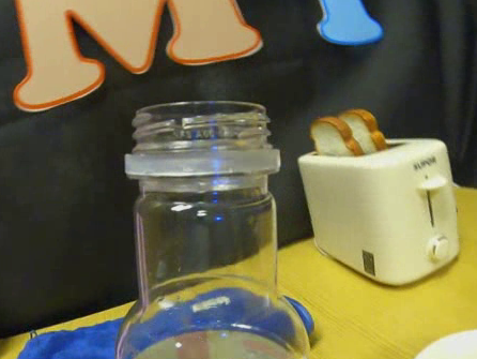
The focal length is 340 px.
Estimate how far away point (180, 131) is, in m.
0.073
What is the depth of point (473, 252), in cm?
33.3
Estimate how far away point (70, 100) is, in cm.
39.2
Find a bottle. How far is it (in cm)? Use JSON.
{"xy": [210, 333], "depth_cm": 7.9}
